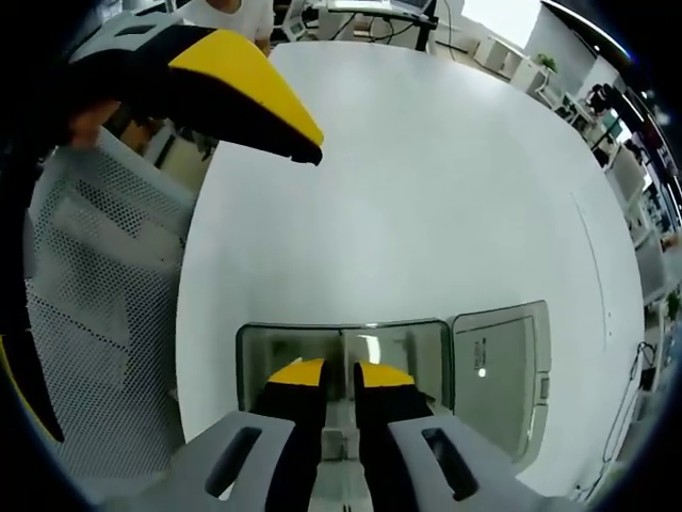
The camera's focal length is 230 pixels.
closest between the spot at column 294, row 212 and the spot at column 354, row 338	the spot at column 354, row 338
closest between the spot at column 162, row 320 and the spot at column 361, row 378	the spot at column 361, row 378
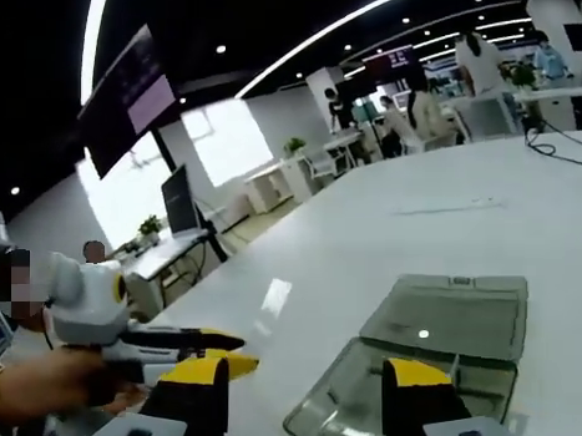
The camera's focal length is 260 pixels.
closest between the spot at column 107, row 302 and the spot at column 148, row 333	the spot at column 107, row 302
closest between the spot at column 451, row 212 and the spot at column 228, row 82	the spot at column 451, row 212
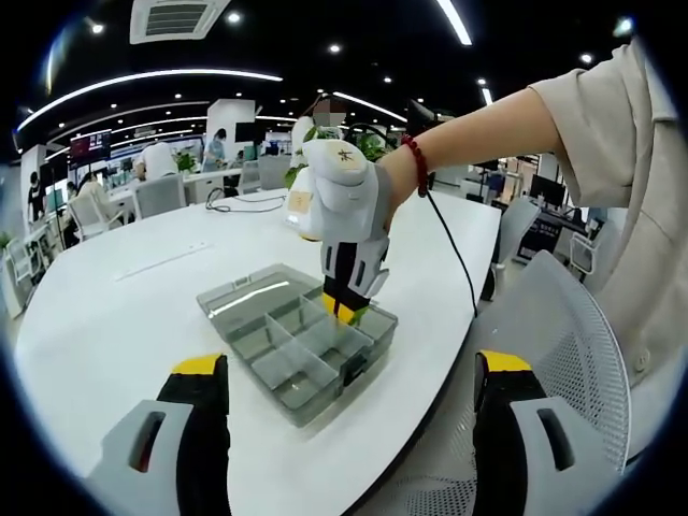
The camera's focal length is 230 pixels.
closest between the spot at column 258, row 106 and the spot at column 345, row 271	the spot at column 345, row 271
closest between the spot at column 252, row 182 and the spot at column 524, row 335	the spot at column 524, row 335
